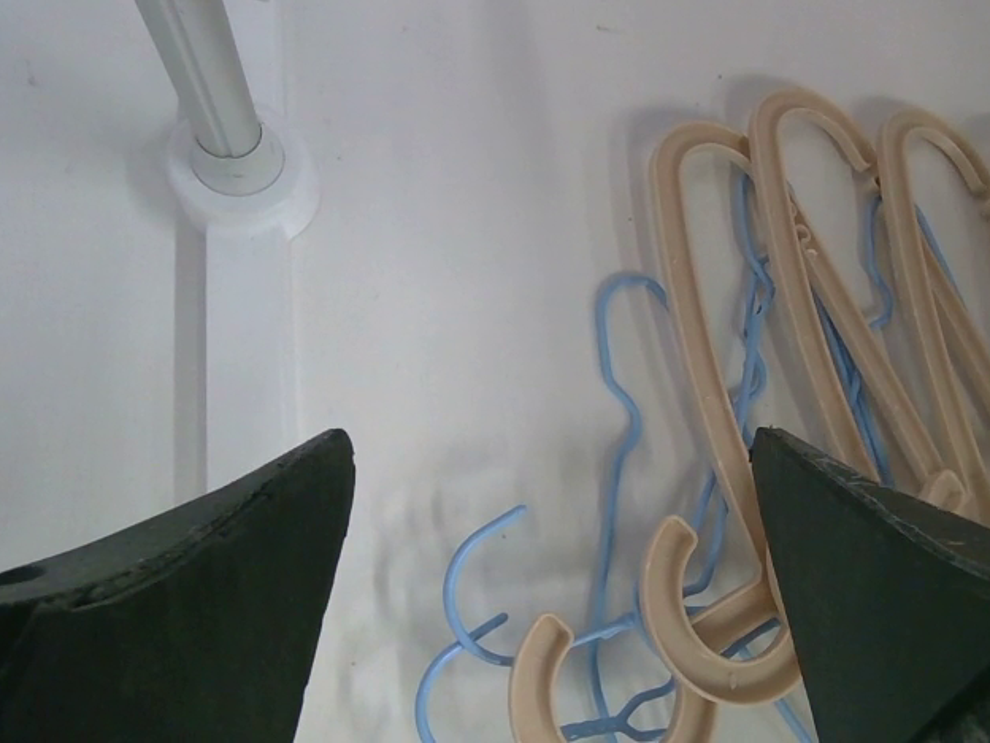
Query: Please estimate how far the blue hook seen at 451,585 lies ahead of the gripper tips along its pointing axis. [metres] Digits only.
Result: 0.027
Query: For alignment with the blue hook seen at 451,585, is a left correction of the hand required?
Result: Yes.
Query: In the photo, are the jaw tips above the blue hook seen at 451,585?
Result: Yes.
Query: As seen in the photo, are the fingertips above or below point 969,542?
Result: Above.
